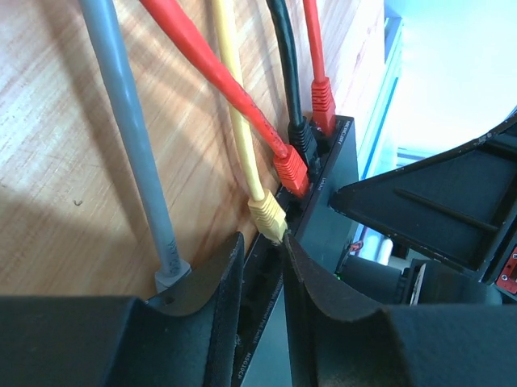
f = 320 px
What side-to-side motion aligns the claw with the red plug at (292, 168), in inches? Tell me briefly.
0.6 inches to the right, approximately.
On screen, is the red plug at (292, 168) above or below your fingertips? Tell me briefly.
The red plug at (292, 168) appears above the fingertips in the shot.
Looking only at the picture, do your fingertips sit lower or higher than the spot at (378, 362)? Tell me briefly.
The fingertips are higher in the picture.
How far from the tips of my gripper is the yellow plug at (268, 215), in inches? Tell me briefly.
roughly 0.6 inches
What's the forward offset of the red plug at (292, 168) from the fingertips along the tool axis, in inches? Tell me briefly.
1.0 inches from the fingertips.
